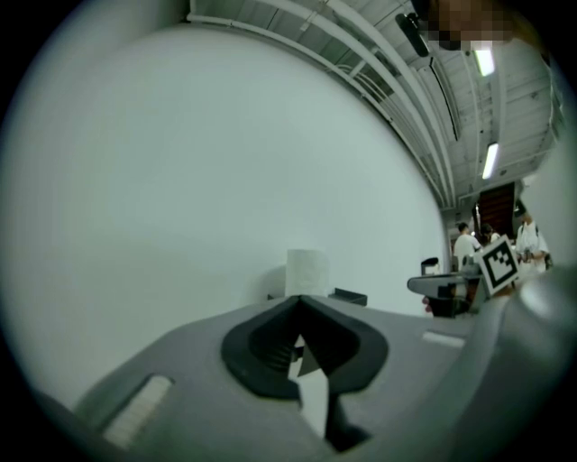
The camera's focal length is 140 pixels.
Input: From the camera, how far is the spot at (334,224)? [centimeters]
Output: 44 centimeters.
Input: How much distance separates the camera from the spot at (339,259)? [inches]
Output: 17 inches.
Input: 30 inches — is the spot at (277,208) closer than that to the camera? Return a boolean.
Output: True
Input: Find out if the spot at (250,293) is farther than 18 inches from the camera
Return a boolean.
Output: False
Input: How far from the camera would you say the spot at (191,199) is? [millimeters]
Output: 240 millimeters.
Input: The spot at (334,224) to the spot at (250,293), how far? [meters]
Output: 0.32 meters.
